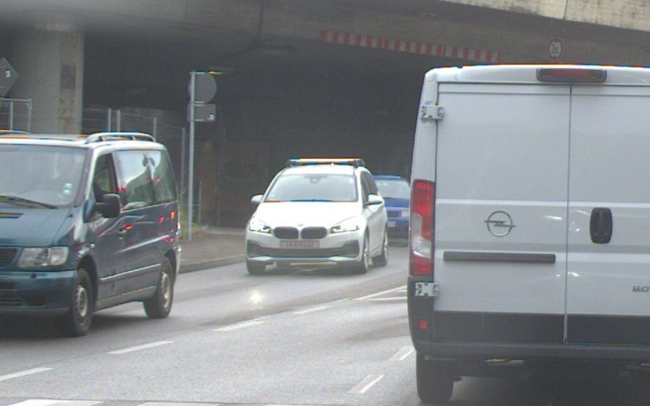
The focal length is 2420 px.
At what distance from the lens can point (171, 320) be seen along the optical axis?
81.1 feet

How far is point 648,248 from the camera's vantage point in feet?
48.9

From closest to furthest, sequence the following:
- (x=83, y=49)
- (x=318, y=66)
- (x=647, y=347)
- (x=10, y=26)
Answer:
(x=647, y=347), (x=83, y=49), (x=10, y=26), (x=318, y=66)

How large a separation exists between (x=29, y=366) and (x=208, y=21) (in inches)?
1384

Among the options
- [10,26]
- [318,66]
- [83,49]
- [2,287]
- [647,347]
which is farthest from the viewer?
[318,66]

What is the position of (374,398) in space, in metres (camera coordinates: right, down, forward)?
(0.30, 1.21, 15.04)

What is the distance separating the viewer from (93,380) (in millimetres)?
17676

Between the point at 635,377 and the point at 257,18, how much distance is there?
40103 millimetres

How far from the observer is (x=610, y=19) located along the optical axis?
192 ft

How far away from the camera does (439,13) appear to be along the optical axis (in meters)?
57.8

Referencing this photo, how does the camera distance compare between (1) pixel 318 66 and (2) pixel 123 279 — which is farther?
(1) pixel 318 66

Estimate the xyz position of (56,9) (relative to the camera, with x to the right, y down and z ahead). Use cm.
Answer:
(-578, -413, 5243)

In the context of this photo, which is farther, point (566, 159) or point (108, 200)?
point (108, 200)

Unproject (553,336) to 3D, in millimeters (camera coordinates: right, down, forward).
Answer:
(1419, 823, 14992)

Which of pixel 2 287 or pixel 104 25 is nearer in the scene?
pixel 2 287

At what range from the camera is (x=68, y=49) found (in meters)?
52.4

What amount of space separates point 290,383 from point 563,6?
40311 mm

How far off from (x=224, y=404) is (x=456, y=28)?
4300cm

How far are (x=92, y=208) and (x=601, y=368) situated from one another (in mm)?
8524

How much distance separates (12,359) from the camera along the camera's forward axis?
63.8ft

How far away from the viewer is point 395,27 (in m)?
57.3

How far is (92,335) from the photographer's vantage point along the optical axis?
72.9 ft

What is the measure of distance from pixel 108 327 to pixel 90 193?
64.6 inches
